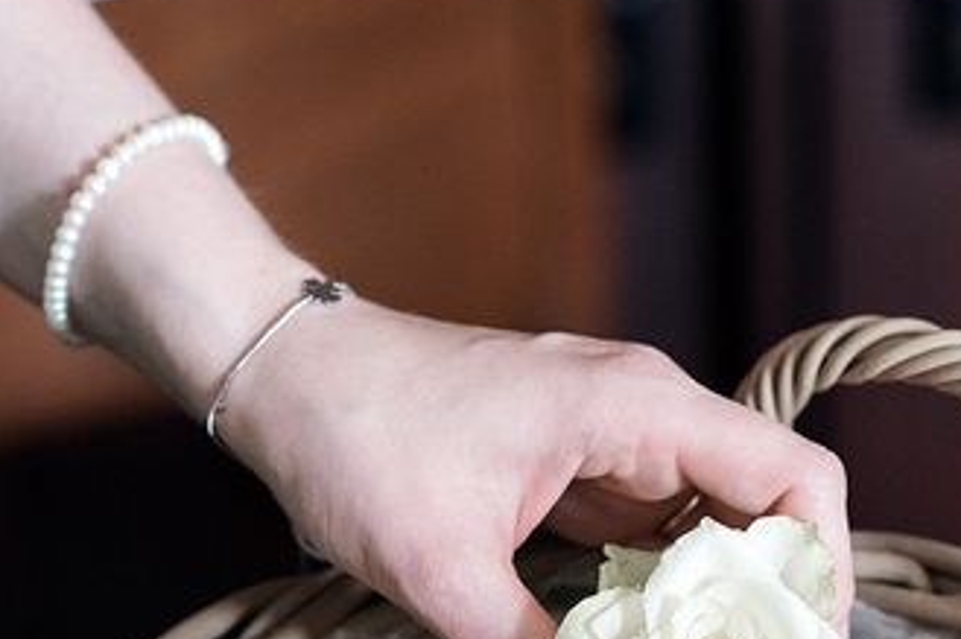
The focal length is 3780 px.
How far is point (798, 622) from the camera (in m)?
0.891
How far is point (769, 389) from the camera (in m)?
0.957
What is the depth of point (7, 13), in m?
0.952
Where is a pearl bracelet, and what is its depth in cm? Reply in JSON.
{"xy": [94, 196], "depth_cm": 95.4}
